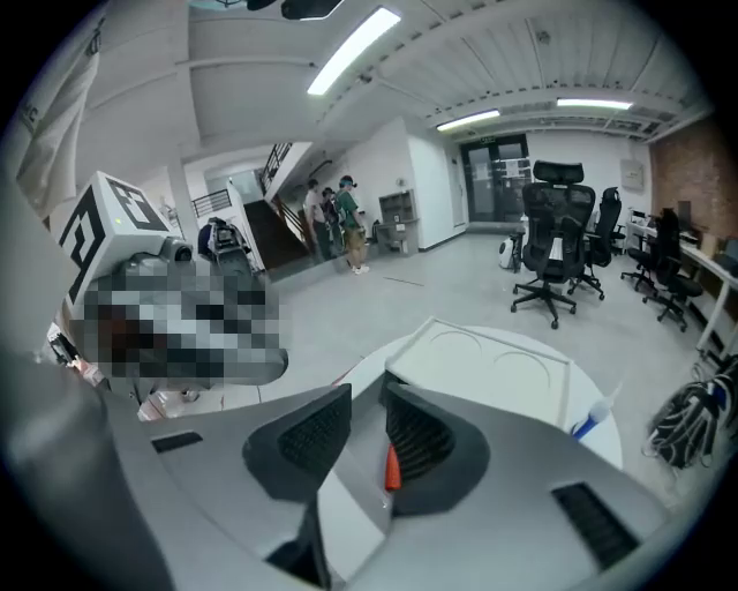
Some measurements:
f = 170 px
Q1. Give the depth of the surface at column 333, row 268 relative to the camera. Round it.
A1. 3.28 metres

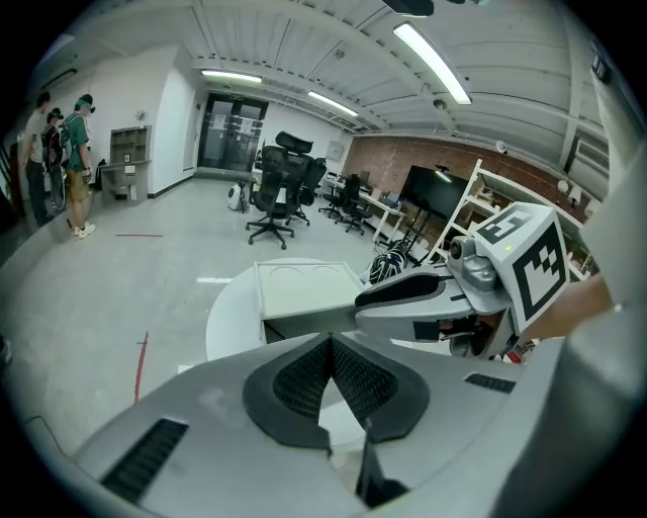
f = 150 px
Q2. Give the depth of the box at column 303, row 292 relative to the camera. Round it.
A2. 0.30 metres

